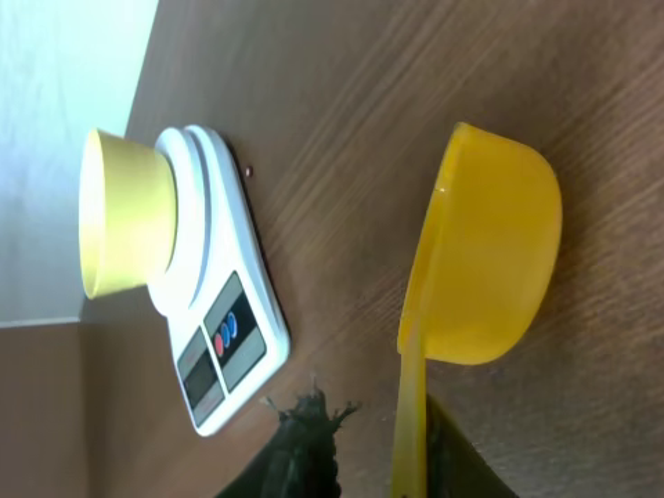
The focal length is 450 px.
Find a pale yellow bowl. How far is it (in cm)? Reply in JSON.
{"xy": [129, 191], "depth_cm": 28.1}
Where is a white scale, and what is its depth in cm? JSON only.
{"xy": [212, 292], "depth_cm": 29.6}
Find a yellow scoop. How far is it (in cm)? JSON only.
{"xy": [491, 228], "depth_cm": 11.5}
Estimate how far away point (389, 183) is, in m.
0.196
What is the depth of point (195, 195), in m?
0.292
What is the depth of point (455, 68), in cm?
16.9
